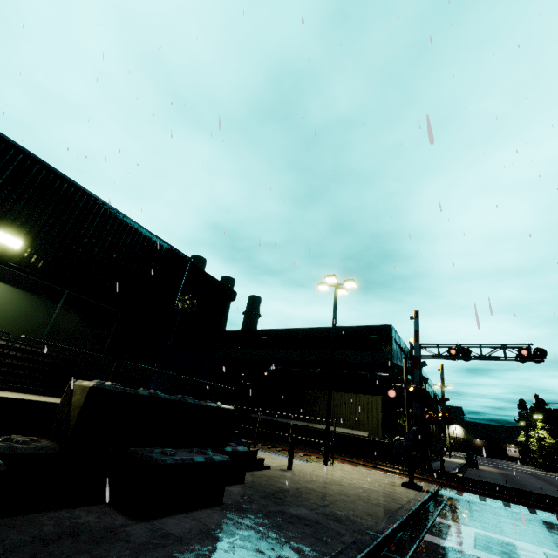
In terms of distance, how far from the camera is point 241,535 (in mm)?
4445

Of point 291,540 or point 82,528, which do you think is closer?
point 82,528

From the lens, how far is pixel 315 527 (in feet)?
17.4

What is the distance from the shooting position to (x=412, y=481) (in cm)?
1125

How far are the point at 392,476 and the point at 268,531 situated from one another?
1182 centimetres

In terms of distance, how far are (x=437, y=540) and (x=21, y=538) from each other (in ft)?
26.5

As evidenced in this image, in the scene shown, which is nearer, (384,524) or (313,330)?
(384,524)

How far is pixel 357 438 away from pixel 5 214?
21320mm

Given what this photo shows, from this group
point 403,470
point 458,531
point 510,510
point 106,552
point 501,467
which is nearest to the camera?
point 106,552

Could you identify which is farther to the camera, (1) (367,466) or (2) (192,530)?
(1) (367,466)

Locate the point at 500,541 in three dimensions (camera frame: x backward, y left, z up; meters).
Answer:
(-7.21, -5.74, -6.80)

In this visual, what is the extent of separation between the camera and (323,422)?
20.9 meters

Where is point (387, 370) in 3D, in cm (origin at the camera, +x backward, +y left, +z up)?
(-2441, -950, -805)

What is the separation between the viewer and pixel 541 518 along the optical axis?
10484 millimetres

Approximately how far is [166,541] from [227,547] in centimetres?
87

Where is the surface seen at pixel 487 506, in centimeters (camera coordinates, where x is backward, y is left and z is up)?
(-1165, -872, -948)

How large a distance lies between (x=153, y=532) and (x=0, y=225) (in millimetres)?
6873

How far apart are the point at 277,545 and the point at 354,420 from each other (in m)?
17.5

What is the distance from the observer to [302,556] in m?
4.09

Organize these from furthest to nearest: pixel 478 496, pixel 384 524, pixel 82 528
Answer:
pixel 478 496 → pixel 384 524 → pixel 82 528

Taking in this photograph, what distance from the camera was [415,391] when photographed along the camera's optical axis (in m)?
12.4

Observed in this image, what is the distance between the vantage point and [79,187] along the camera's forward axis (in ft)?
24.3

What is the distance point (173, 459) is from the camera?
4.99m
